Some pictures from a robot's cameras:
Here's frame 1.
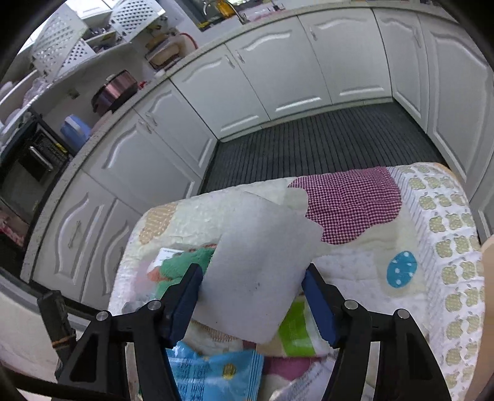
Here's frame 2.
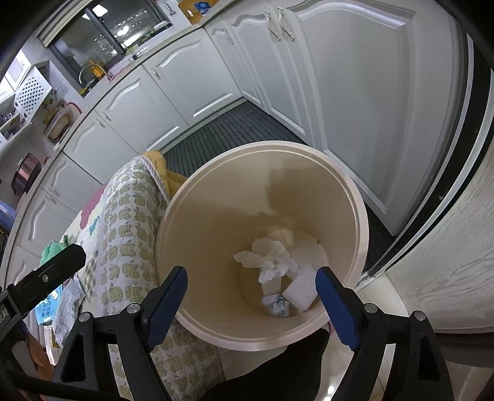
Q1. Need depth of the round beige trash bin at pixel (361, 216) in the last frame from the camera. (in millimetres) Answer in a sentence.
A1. The depth is 164 mm.

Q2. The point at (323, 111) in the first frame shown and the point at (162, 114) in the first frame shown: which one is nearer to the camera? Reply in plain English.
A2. Should be the point at (162, 114) in the first frame shown.

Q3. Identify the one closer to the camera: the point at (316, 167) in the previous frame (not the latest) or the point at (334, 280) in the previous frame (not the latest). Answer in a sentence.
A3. The point at (334, 280) in the previous frame (not the latest) is nearer the lens.

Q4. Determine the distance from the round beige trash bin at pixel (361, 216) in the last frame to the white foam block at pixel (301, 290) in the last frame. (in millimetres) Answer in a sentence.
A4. They're about 225 mm apart.

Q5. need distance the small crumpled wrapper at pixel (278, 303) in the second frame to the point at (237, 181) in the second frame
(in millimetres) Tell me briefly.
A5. 236 mm

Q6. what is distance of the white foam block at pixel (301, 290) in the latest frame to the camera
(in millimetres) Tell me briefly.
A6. 339 mm from the camera.

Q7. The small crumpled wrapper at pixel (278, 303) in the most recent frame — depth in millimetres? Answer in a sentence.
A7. It's 336 mm away.

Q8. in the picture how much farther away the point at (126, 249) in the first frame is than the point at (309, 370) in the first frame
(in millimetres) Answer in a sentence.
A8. The point at (126, 249) in the first frame sits 242 mm further back.

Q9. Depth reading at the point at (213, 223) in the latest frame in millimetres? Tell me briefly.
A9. 338 mm from the camera.

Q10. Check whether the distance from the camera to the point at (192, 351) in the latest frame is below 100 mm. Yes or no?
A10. No.

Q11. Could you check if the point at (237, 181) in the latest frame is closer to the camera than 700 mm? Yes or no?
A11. Yes.

